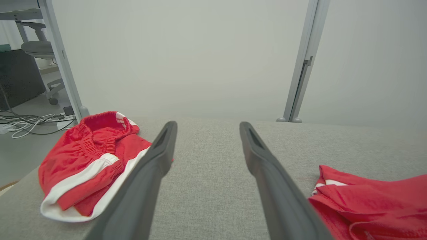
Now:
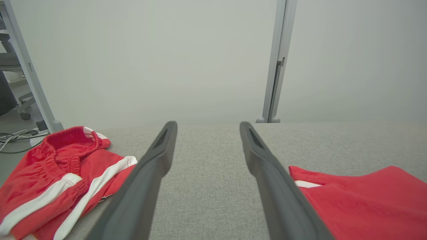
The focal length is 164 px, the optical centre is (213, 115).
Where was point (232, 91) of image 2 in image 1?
[254, 88]
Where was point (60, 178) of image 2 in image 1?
[98, 157]
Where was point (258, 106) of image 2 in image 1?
[280, 105]
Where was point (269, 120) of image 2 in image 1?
[290, 120]
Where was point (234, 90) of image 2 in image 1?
[256, 88]
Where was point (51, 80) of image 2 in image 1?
[82, 68]
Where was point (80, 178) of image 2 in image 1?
[117, 159]
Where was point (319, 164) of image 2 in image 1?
[349, 167]
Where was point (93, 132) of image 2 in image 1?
[125, 117]
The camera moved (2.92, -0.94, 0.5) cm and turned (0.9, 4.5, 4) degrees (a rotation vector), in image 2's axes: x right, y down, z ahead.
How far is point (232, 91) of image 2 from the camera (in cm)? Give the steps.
Match in image 1: (254, 88)
Lens distortion: small
Corrected for the turn = (254, 88) rotated by (-0.9, -4.5, -4) degrees = (239, 89)
Disparity in x = 239 − 232 = 7 px, too small to triangulate
Estimated depth ≈ 69.0 cm
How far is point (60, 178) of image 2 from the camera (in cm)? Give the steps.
Match in image 1: (98, 157)
Lens distortion: too large to triangulate
Estimated depth ≈ 20.7 cm
